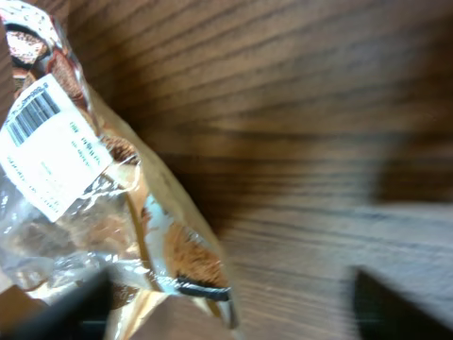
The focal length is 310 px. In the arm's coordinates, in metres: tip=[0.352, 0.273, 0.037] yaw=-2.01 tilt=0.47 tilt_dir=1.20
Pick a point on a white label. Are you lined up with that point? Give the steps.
White label: at (50, 151)
Spot straight below the gripper: (279, 209)
Gap right in the image: about -0.074 m
Gap up in the image: about 0.029 m
Image right, in the arm's axes = (cos(yaw), sin(yaw)) = (cos(-2.01), sin(-2.01)) = (-0.425, -0.905)
Image up, in the arm's axes = (-sin(yaw), cos(yaw)) = (0.905, -0.425)
Move = gap right * image right + gap up * image up = -0.074 * (-0.425, -0.905) + 0.029 * (0.905, -0.425) = (0.058, 0.055) m
Target = tip + move = (0.352, 0.273) + (0.058, 0.055) = (0.410, 0.328) m
Distance to move = sqrt(0.058^2 + 0.055^2) = 0.080 m
Lined up (within 0.02 m)? 0.080 >= 0.02, so no
